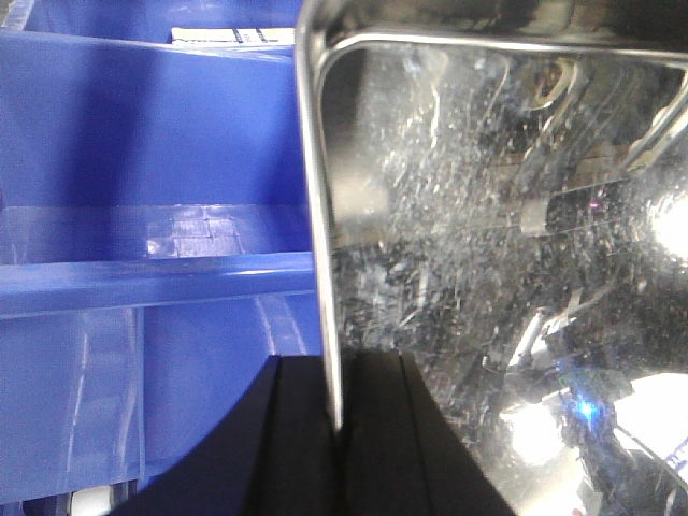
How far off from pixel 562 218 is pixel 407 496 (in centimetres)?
14.4

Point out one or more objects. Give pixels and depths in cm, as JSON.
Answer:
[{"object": "shiny silver tray", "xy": [484, 269], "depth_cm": 17.2}]

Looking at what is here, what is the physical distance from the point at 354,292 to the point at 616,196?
4.43 inches

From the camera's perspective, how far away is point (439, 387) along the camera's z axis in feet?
0.573

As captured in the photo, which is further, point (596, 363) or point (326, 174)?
point (596, 363)

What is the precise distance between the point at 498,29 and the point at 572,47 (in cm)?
3.1

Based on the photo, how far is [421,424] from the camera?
87 millimetres

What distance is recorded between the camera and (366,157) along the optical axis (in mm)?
154

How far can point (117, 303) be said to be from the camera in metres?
0.241

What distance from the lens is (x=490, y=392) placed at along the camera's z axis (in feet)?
0.601

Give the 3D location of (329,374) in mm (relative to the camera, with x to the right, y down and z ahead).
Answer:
(0, 26, 100)

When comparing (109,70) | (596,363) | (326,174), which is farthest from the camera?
(109,70)

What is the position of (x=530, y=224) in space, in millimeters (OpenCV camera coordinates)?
(67, -4, 180)

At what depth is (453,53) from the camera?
0.526 ft

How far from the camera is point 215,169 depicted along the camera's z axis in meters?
0.558

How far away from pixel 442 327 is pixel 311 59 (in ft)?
0.298

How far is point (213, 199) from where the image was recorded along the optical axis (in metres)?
0.580

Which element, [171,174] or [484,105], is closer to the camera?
[484,105]
